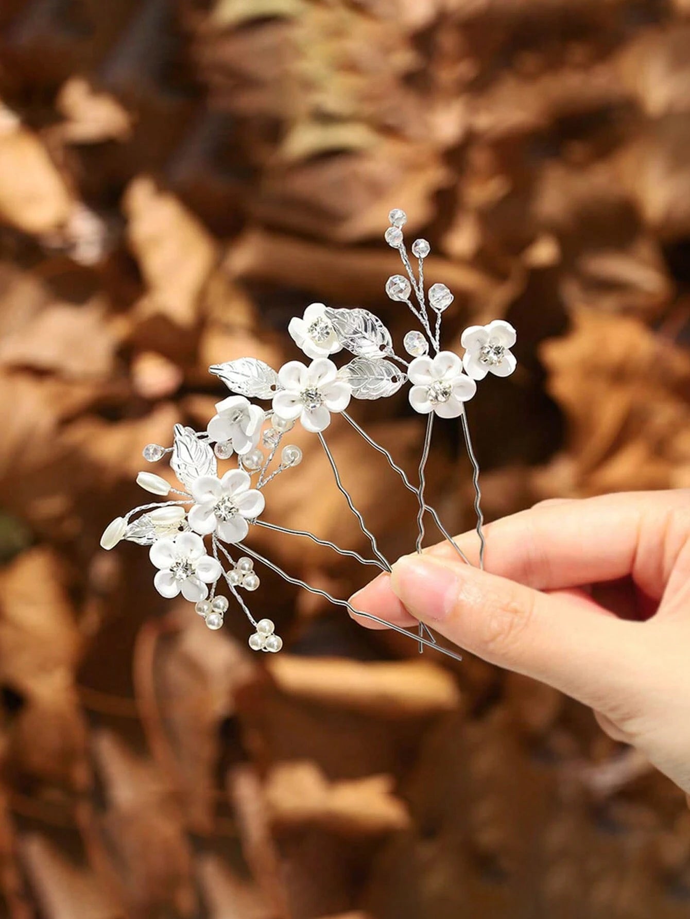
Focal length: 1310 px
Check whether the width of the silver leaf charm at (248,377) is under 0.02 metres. Yes.
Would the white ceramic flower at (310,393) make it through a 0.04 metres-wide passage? Yes.
